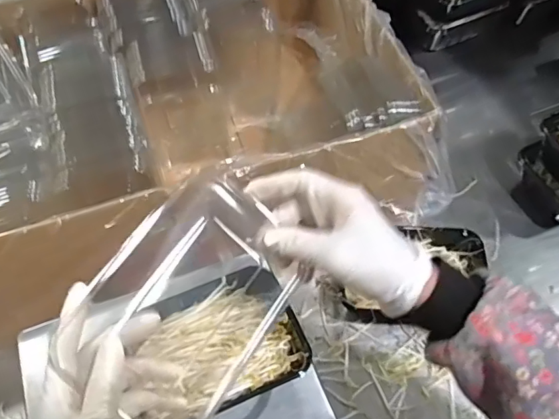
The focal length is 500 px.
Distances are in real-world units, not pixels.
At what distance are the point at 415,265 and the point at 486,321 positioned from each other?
56 millimetres

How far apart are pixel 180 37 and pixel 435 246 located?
1.494ft

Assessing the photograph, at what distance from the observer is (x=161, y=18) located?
717 mm

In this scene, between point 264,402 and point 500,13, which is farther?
point 500,13

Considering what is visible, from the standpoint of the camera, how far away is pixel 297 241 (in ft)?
1.231

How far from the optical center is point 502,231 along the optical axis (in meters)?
0.778

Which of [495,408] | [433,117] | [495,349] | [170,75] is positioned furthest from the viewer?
[170,75]

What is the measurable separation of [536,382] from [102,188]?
0.459 m

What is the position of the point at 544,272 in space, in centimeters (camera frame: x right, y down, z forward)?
(37.8, 8.8, 76.2)

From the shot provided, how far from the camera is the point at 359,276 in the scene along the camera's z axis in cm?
36.1

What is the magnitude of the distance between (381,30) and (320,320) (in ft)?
1.305

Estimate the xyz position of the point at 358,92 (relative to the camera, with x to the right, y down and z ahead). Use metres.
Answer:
(0.099, -0.150, 0.649)

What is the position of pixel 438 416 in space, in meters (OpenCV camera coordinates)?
(0.185, 0.244, 0.625)

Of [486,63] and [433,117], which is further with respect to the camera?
[486,63]

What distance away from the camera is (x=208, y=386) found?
1.518ft

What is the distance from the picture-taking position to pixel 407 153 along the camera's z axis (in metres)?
0.639

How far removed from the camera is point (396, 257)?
0.372 meters

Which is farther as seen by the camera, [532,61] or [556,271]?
[532,61]

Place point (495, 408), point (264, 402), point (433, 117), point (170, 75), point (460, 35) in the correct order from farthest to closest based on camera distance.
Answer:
point (460, 35), point (170, 75), point (433, 117), point (264, 402), point (495, 408)

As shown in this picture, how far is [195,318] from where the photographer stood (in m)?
0.500

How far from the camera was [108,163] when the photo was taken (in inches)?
23.49

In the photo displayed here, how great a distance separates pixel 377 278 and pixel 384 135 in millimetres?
275

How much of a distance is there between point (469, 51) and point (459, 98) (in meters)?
0.100
